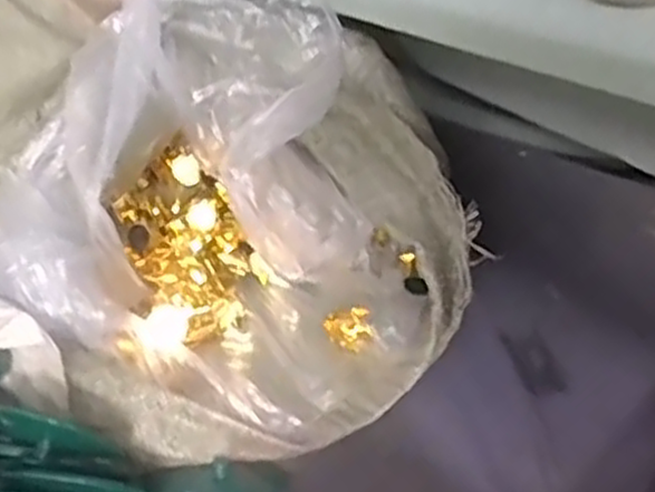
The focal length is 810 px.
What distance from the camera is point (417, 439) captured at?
1.561ft

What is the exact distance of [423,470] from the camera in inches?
18.19

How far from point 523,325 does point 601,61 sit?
18.1cm

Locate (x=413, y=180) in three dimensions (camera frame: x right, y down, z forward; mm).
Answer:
(63, -47, 597)

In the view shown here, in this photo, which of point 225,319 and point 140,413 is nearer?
point 140,413

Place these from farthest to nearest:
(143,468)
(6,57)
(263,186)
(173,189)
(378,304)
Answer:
(173,189), (6,57), (378,304), (263,186), (143,468)

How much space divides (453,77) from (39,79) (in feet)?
1.103

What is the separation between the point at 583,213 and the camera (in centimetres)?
68.0

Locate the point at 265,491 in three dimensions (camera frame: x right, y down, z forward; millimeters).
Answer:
(-36, 140, 453)

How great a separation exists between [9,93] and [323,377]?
1.118 feet

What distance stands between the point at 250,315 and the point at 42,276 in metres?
0.175

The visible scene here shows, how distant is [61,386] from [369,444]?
0.589ft

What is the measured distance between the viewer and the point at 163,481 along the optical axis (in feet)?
1.457

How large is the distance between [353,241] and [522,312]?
0.128 meters

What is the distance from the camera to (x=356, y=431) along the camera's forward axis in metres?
0.474

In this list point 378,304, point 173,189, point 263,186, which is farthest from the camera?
point 173,189

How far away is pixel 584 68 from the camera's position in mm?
470

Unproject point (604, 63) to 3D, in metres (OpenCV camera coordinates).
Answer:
(0.153, -0.101, 0.458)

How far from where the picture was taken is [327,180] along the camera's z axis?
1.925 feet

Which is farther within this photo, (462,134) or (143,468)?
(462,134)

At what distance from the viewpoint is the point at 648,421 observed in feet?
1.753

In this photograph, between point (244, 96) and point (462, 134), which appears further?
point (462, 134)

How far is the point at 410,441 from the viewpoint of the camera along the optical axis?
0.474 m
